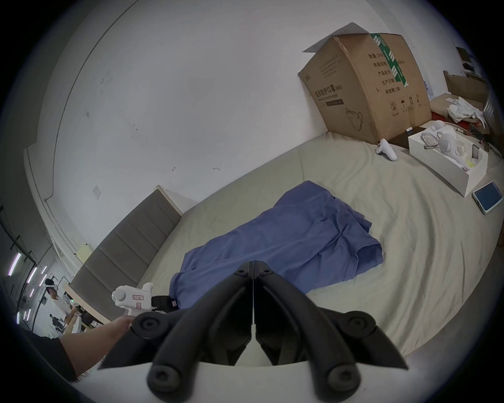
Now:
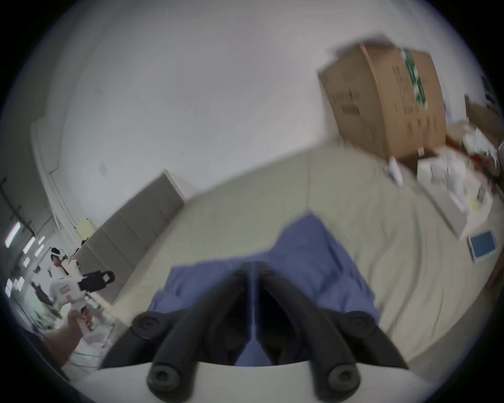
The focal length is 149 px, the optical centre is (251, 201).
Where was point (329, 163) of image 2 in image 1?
[321, 156]
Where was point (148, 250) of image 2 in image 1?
[148, 267]
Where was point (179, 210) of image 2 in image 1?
[176, 224]
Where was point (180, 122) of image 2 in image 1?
[170, 136]
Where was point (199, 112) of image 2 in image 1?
[187, 124]
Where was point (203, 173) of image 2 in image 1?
[197, 185]
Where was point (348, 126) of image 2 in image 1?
[334, 119]
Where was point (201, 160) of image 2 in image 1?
[194, 172]
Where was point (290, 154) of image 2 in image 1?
[282, 155]
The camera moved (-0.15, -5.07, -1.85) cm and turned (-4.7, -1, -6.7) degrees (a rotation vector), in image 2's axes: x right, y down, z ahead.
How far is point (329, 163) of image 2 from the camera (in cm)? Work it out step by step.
In image 1: (321, 156)
Lens distortion: too large to triangulate
Estimated depth ≈ 68.2 cm
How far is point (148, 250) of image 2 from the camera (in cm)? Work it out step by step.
In image 1: (148, 267)
Lens distortion: too large to triangulate
Estimated depth ≈ 86.7 cm
